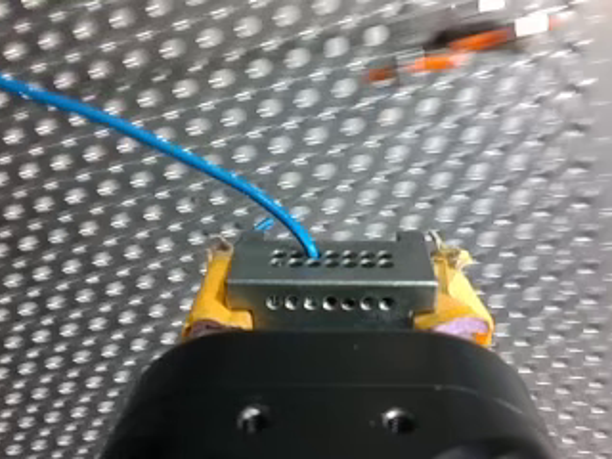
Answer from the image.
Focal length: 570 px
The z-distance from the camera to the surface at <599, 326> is 13 in.
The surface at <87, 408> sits 15 in from the camera.
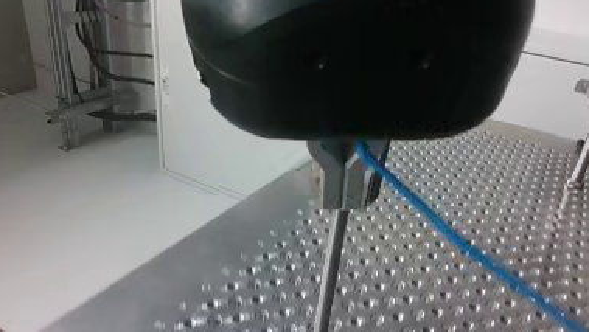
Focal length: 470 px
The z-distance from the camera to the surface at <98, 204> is 63 in.
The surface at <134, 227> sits 60 in from the camera.
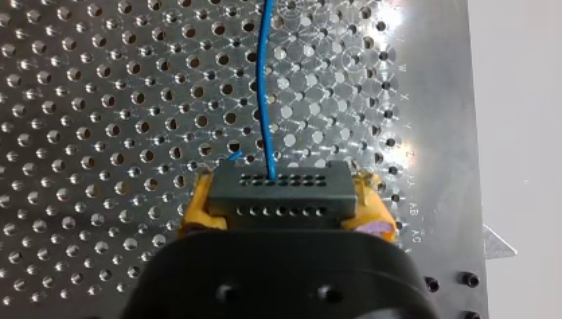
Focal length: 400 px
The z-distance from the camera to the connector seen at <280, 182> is 5 in.
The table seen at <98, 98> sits 11 in from the camera.
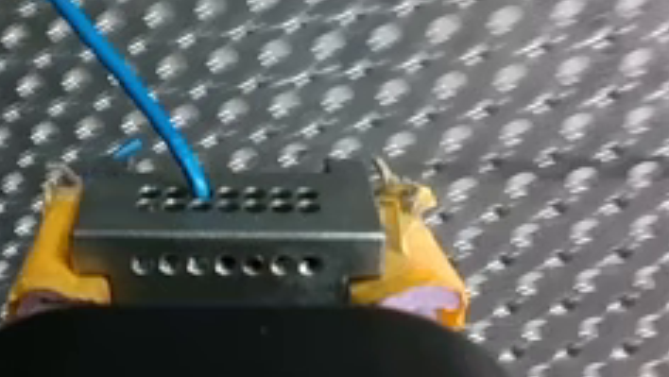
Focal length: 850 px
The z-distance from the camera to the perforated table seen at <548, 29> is 11 in.
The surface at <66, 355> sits 3 in from the camera.
